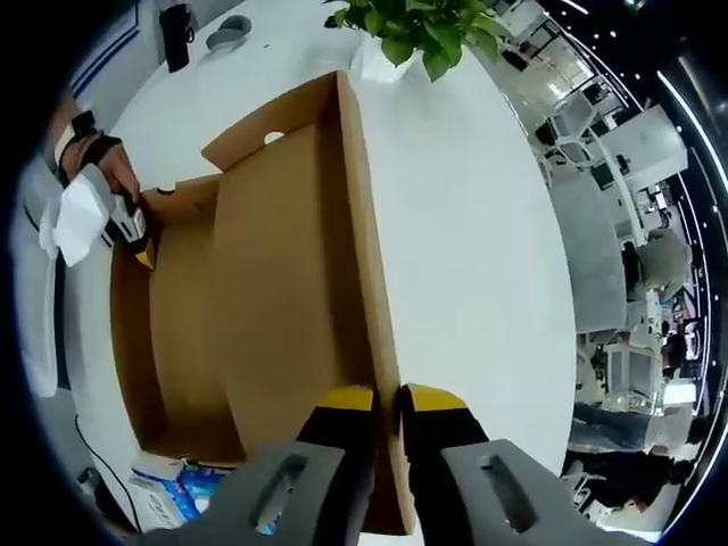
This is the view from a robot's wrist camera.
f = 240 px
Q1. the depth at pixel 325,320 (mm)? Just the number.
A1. 142

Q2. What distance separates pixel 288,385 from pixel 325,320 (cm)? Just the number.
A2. 5.6

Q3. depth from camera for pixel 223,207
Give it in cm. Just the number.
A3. 18.1

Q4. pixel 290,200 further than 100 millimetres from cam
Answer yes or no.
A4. Yes.

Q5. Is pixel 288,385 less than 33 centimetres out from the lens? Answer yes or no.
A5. Yes.

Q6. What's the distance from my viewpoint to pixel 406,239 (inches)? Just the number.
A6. 14.0

